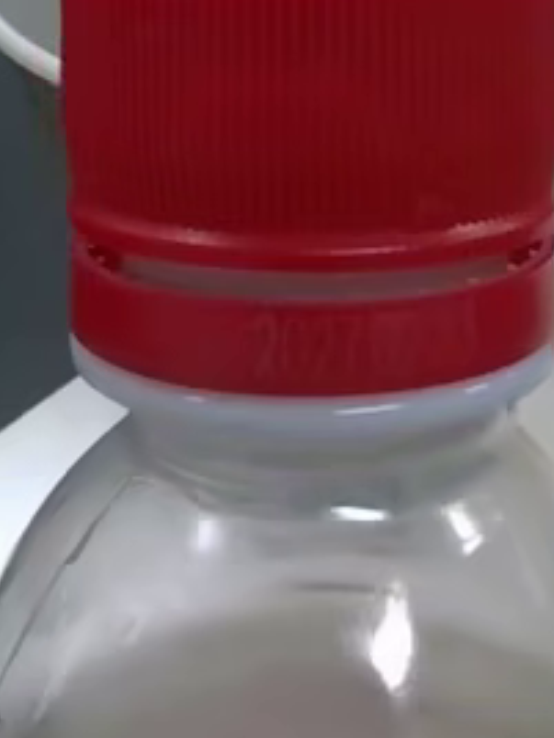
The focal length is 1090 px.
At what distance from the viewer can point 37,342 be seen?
4.912 ft

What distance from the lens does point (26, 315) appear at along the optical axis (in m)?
1.532

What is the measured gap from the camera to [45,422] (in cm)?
49.0

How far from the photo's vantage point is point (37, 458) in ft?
1.568
